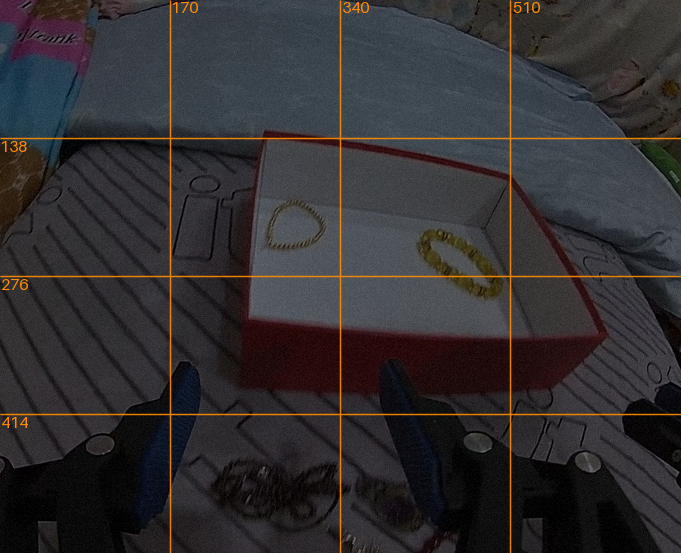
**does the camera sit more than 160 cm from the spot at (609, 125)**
No.

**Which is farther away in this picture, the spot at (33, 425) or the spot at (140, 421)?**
spot at (33, 425)

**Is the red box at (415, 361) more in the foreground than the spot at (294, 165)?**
Yes.

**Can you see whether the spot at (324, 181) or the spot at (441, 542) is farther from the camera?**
spot at (324, 181)

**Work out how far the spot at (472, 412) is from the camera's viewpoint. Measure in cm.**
23.0

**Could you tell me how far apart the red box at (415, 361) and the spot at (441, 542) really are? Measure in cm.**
10.3

